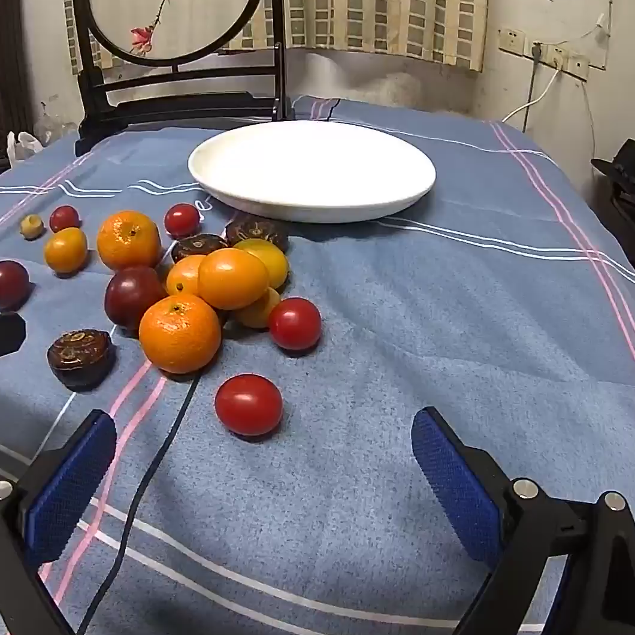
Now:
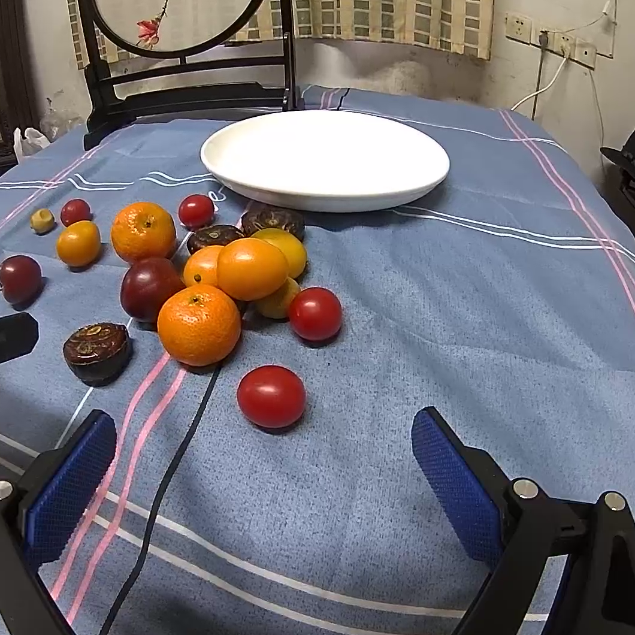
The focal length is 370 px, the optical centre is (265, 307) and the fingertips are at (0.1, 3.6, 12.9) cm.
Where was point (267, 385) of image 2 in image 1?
[244, 393]
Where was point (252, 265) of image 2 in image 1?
[233, 275]
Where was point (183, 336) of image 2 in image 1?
[163, 344]
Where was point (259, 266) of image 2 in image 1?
[239, 276]
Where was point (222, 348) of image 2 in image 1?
[202, 356]
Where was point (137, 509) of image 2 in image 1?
[115, 512]
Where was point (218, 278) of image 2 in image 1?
[200, 287]
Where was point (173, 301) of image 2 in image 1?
[155, 309]
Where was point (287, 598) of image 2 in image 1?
[262, 603]
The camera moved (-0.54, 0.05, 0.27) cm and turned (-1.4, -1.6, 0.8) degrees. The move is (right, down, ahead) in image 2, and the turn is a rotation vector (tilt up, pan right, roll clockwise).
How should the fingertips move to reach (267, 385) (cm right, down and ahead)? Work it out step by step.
In image 1: (244, 393)
Lens distortion: too large to triangulate
Depth ≈ 16.2 cm
Right of the camera = (x − centre x) × depth / focal length = (267 − 265) × 16.2 / 370 = 0.1 cm
Down from the camera = (y − centre y) × depth / focal length = (385 − 307) × 16.2 / 370 = 3.4 cm
From the fingertips = (right, down, depth) − fingertips = (0.1, 3.4, 16.2) − (0.1, 3.6, 12.9) = (0.0, -0.2, 3.3) cm
Would closing now pinch that exact spot? no
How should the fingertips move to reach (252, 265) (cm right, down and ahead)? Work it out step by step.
In image 1: (233, 275)
Lens distortion: small
With the camera's turn undone = (233, 275) rotated by (1.4, 1.6, -0.8) degrees = (243, 266)
Shift in x = 243 − 252 = -9 px, too small to triangulate
Depth ≈ 19.0 cm
Right of the camera = (x − centre x) × depth / focal length = (252 − 265) × 19.0 / 370 = -0.7 cm
Down from the camera = (y − centre y) × depth / focal length = (265 − 307) × 19.0 / 370 = -2.2 cm
From the fingertips = (right, down, depth) − fingertips = (-0.7, -2.2, 19.0) − (0.1, 3.6, 12.9) = (-0.8, -5.8, 6.1) cm
Would closing now pinch that exact spot? no
